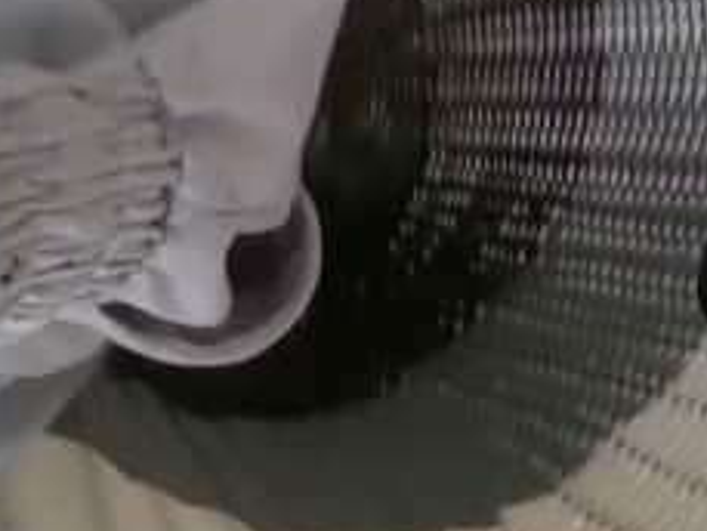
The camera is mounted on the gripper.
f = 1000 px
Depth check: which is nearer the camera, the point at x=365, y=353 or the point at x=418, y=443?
The point at x=418, y=443
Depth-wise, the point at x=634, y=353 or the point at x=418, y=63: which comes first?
The point at x=634, y=353
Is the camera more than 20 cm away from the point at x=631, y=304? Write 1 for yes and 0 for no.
1
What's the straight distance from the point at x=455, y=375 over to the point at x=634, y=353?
11.1 cm
